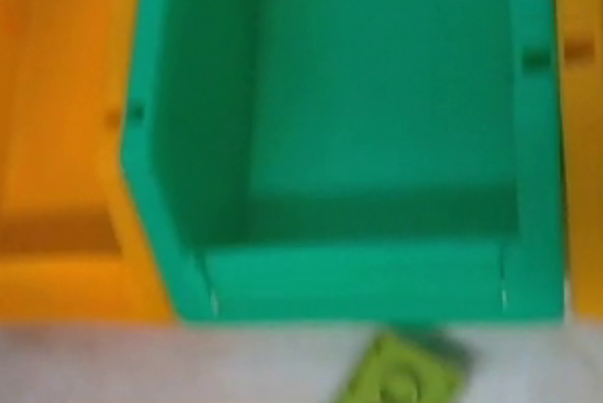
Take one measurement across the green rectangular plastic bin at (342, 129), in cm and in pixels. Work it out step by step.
Real size ≈ 12.1 cm
Edge pixels: (135, 38), (554, 38)
Apparent size = 554 - 135 = 419 px
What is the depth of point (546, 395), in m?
0.248
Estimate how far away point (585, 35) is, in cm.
19.1
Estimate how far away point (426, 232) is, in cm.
27.4
